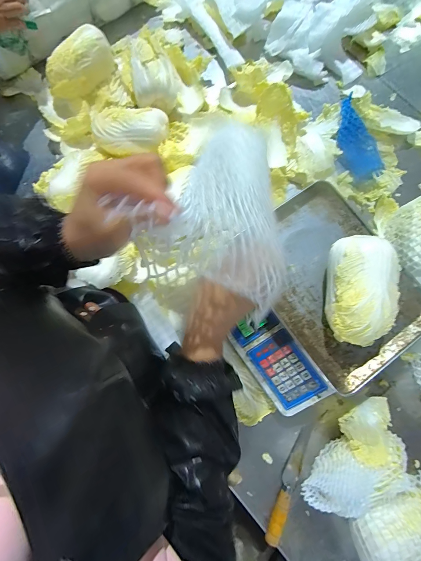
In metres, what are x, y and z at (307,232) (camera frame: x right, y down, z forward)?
(0.184, -0.092, 0.536)

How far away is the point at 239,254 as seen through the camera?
0.851 feet

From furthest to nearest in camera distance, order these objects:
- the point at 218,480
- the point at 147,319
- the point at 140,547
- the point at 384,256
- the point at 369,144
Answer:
the point at 369,144 → the point at 147,319 → the point at 384,256 → the point at 218,480 → the point at 140,547

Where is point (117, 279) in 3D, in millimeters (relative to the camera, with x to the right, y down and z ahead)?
(-152, -2, 461)

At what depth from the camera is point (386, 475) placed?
461 millimetres

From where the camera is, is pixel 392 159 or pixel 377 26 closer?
pixel 392 159

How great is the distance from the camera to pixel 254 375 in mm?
542

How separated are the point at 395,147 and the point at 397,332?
474 millimetres

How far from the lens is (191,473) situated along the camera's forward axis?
26.9cm

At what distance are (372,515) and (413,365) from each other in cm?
28.3

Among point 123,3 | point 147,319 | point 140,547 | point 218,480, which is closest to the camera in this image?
point 140,547

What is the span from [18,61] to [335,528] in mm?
1209

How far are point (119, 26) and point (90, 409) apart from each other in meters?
0.996

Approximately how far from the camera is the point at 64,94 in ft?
2.183

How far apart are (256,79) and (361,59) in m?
0.338

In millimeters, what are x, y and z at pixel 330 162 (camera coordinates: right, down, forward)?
(269, -265, 634)

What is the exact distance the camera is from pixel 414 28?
0.766 meters

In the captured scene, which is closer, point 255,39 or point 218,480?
point 218,480

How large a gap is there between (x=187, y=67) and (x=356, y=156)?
45.1cm

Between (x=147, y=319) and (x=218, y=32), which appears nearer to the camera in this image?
(x=147, y=319)

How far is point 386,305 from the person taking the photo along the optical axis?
42.0cm

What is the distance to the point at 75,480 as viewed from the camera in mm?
164

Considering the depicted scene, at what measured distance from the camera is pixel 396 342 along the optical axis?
48.9 centimetres
